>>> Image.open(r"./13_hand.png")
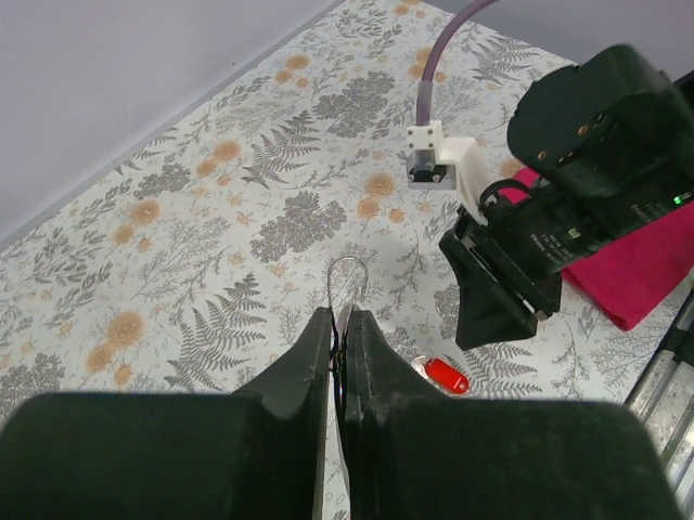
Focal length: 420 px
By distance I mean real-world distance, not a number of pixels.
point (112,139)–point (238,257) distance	303 millimetres
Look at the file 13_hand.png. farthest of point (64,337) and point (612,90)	point (64,337)
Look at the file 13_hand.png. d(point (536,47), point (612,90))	623 millimetres
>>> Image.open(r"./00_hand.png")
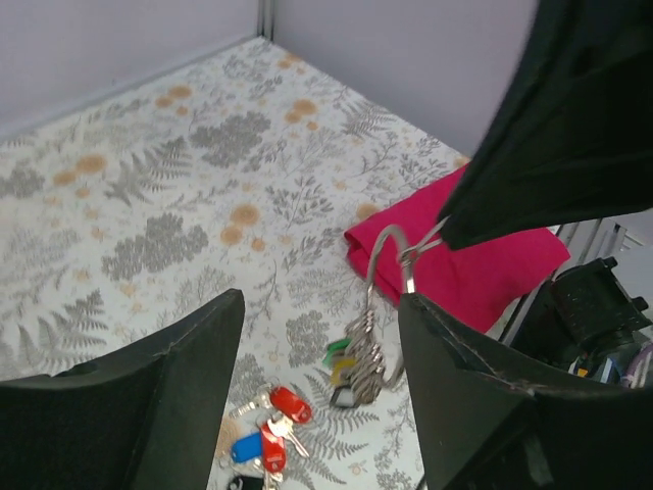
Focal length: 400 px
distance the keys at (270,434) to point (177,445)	341 millimetres
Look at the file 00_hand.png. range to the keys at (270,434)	395 millimetres
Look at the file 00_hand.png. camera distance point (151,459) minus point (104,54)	-569 millimetres
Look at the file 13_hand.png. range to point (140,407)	33 millimetres
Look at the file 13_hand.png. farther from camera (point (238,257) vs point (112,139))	point (112,139)
